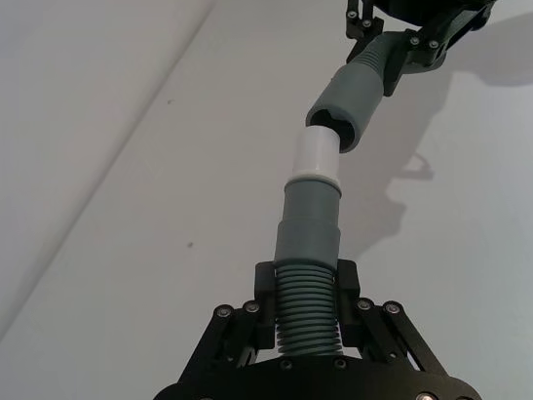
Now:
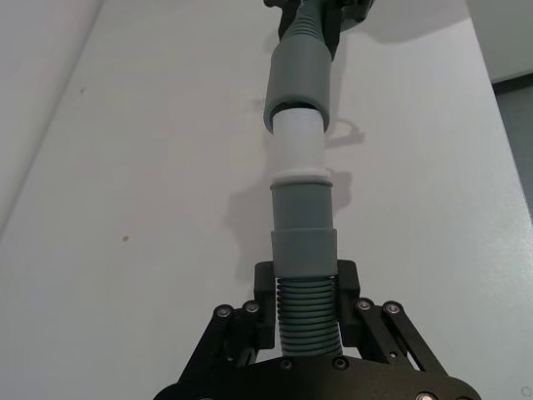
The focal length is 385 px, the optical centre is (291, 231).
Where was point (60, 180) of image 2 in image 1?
[139, 178]
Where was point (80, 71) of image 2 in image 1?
[170, 83]
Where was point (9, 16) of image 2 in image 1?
[121, 30]
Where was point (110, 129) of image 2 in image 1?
[190, 137]
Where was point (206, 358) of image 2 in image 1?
on the gripper
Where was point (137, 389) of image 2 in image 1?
hidden
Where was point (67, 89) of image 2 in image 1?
[156, 97]
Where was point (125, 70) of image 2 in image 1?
[210, 86]
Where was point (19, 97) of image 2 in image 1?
[115, 99]
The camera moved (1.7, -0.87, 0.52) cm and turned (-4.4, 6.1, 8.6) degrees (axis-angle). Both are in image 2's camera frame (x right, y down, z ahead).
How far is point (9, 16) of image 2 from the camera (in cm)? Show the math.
In image 1: (121, 30)
Lens distortion: small
With the camera's turn undone = (121, 30) rotated by (4.4, -6.1, -8.6) degrees = (26, 11)
Parallax in x = 26 - 9 = 17 px
Pixels from centre = 26 - 291 = -265 px
Depth = (focal length * move right - pixels from centre * move ahead) / parallax = (385 * 1.7 - (-265) * 0.52) / 17 = (654.5 - (-137.8)) / 17 = 792.3 / 17 = 46.6 cm
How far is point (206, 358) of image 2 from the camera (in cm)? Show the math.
In image 1: it moves with the camera, so can't triangulate
Depth: about 12.1 cm
